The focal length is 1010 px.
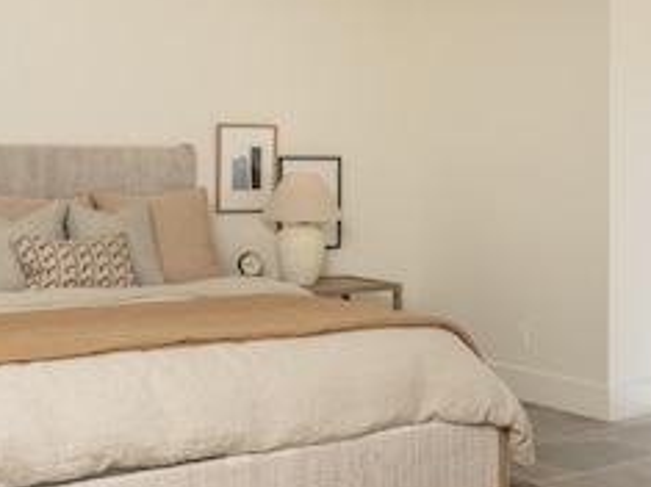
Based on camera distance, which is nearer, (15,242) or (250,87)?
(15,242)

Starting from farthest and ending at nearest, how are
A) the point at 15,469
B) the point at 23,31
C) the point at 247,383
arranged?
1. the point at 23,31
2. the point at 247,383
3. the point at 15,469

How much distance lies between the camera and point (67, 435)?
2.61 metres

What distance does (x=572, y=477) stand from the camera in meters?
4.22

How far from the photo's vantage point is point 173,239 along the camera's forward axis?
4711mm

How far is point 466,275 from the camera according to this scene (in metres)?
5.87

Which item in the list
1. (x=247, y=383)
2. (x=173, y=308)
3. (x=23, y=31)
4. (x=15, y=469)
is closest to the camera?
(x=15, y=469)

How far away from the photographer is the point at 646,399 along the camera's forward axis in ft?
17.5

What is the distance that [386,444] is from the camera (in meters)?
3.29

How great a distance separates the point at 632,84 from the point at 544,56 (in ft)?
1.56

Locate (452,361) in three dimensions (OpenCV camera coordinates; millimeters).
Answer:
(429, 400, 3502)

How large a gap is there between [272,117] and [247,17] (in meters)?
0.56

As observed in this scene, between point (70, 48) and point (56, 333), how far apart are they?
2225 millimetres

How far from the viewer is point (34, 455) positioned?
254cm

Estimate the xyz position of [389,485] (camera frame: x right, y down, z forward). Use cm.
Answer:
(20, 78, 330)

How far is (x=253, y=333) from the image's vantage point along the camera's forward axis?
3.19 meters

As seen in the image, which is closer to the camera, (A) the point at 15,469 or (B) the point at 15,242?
(A) the point at 15,469

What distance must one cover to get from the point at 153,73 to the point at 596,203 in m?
2.34

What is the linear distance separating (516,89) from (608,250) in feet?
3.37

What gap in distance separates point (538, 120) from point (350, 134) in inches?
43.3

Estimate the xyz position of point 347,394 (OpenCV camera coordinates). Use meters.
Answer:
(0.06, 0.47, 3.18)

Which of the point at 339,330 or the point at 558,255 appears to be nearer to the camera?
the point at 339,330

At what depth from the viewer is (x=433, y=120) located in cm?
605
